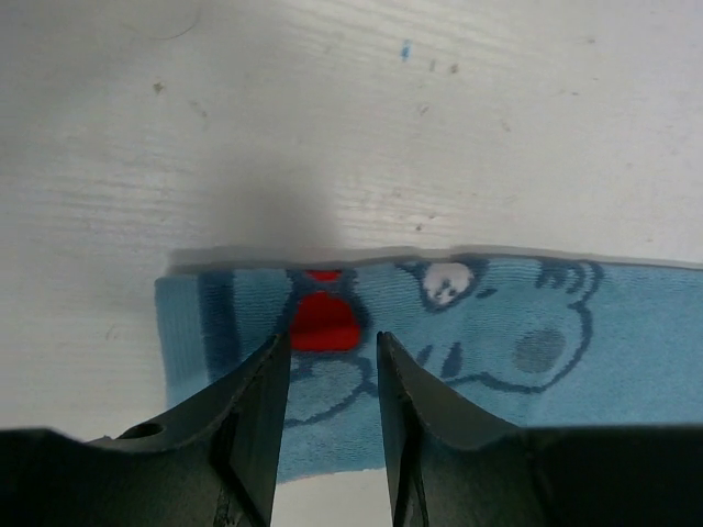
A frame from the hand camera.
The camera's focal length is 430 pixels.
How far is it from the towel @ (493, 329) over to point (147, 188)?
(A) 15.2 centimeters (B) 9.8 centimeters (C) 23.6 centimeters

A

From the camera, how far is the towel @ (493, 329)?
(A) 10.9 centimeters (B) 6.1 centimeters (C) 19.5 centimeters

C

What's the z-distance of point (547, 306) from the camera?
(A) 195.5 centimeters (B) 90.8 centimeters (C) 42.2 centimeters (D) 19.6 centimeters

D

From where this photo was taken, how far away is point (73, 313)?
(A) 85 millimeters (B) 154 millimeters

B

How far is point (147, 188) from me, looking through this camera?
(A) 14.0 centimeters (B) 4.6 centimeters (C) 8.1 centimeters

A

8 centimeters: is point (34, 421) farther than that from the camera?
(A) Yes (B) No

A

